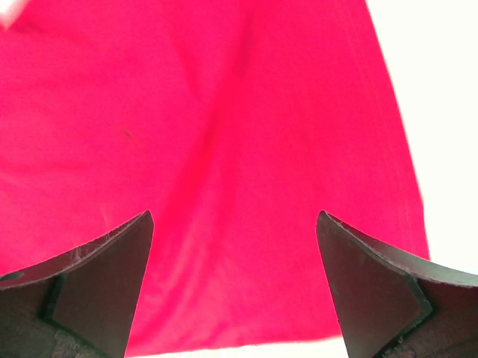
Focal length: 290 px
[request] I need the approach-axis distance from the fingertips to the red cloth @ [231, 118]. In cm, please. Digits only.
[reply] 12.3
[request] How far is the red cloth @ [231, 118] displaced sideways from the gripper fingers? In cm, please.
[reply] left: 0.2
